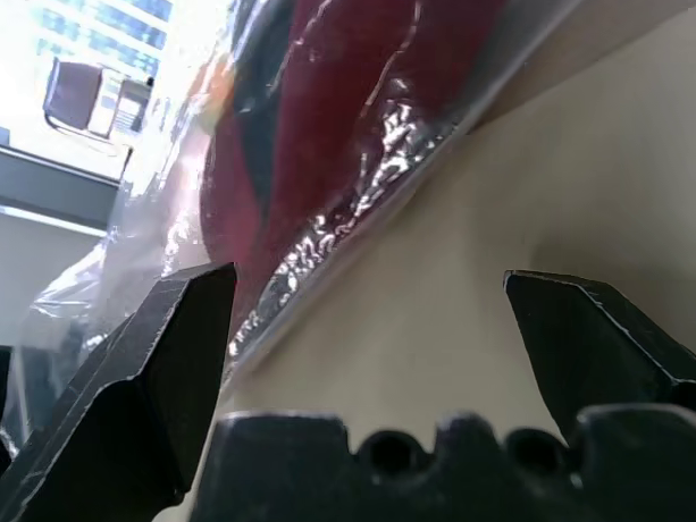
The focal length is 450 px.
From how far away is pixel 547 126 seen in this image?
0.109 metres

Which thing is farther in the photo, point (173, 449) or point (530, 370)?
point (530, 370)

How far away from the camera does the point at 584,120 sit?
0.104 metres

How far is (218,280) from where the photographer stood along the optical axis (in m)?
0.091

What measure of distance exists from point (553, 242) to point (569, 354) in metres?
0.031

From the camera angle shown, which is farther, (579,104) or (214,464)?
(579,104)

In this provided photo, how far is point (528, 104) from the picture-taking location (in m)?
0.111

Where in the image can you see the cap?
(354, 92)

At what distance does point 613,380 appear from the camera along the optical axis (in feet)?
0.238

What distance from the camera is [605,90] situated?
4.01 inches

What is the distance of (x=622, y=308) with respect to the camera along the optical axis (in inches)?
2.93

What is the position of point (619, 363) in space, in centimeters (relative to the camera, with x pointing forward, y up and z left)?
(7.1, -1.6, -4.2)

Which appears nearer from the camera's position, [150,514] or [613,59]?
[150,514]

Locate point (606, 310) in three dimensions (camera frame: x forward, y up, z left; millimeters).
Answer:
(73, -8, -42)

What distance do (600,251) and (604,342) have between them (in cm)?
3.3

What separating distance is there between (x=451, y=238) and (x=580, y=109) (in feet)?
0.140

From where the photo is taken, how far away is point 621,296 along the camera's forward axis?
77mm
